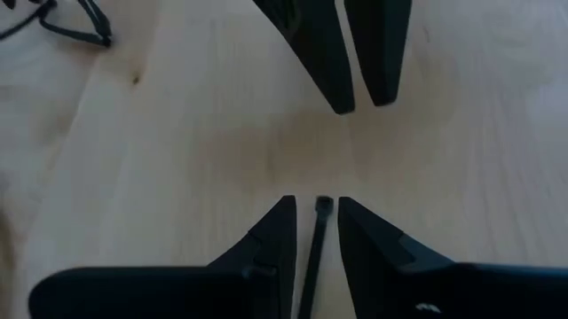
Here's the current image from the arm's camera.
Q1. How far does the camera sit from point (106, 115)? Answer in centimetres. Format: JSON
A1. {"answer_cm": 18.2}

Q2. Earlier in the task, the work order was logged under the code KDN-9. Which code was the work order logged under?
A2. The work order was logged under KDN-9.

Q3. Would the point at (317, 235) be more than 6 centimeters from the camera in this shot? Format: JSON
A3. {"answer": true}

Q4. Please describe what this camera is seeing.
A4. Black gripper fingers reach in from the bottom of the view over a pale, wood-like surface, with a thin dark rod between them. Two more dark, tapered tips come in from the top, and a bit of black cable lies in the upper left corner. The picture is dim and somewhat blurry.

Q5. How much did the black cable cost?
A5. I can't tell the cable's price from a photo.

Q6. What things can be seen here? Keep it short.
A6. Black gripper fingers, thin dark rod, dark tapered tips, black cable, pale surface

